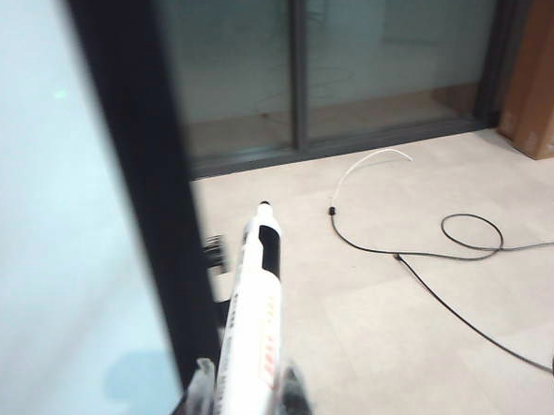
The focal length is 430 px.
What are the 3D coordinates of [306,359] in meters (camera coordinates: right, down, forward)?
(0.088, 0.459, 1.284)

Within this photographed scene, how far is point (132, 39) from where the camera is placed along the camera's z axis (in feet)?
0.567

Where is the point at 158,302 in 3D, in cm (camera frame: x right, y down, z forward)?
(-7.1, 5.7, 25.7)

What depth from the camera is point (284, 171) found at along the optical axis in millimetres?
2244

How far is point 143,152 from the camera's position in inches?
7.70

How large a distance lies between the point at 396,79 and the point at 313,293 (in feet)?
4.439

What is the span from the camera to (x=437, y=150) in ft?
7.972

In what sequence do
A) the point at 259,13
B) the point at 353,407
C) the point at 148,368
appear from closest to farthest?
the point at 148,368, the point at 353,407, the point at 259,13

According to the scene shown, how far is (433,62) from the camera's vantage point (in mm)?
2297

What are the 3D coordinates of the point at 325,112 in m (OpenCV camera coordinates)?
(0.258, -0.501, 2.254)

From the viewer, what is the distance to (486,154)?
7.756 feet

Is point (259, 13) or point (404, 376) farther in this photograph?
point (259, 13)

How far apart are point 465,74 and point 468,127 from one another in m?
0.335

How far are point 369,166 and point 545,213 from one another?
2.771 feet

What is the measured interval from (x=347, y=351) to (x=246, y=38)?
137.7cm

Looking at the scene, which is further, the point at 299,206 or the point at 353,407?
the point at 299,206

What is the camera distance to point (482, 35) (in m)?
2.295

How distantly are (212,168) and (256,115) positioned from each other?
345 mm

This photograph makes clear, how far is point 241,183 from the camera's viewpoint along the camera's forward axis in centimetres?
213.7

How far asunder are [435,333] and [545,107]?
4.795ft

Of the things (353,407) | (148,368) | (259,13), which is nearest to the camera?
(148,368)

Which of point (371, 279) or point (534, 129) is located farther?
point (534, 129)

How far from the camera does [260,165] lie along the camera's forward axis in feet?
7.375
